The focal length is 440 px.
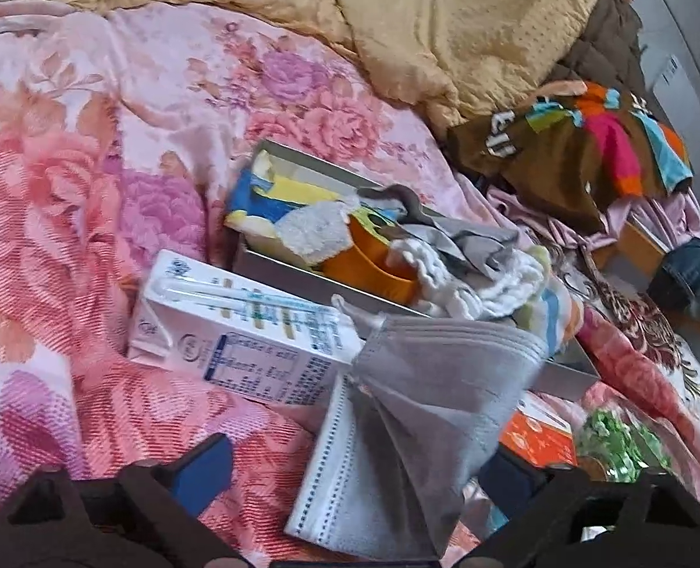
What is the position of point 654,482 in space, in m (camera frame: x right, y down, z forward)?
(0.070, 0.043, 0.074)

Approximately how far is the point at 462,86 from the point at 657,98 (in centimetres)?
120.9

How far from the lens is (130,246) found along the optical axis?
0.232 m

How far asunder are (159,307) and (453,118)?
70.3cm

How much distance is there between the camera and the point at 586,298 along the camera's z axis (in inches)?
21.52

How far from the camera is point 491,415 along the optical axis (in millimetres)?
127

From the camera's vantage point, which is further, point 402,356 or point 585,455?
point 585,455

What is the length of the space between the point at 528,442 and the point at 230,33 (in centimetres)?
64.9

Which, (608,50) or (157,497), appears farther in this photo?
(608,50)

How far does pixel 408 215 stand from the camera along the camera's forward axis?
1.128 ft

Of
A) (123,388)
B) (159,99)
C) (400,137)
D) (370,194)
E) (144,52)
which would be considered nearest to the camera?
(123,388)

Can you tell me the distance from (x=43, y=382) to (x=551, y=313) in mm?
331

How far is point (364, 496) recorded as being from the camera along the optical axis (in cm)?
13.6

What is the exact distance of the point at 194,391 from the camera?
6.35 inches

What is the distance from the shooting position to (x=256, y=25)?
60.6 centimetres

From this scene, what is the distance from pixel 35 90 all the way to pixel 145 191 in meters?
0.111

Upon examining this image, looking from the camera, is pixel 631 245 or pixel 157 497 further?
pixel 631 245

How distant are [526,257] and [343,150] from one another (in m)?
0.372

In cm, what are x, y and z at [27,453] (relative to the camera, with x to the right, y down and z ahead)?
(-7.9, 3.8, 7.8)

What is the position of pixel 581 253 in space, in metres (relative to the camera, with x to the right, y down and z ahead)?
(0.382, -0.061, 0.651)

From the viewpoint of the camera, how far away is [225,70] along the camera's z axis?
53.4cm

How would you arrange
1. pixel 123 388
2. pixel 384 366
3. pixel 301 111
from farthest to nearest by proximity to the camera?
pixel 301 111, pixel 384 366, pixel 123 388

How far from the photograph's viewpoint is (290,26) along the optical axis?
64.5cm
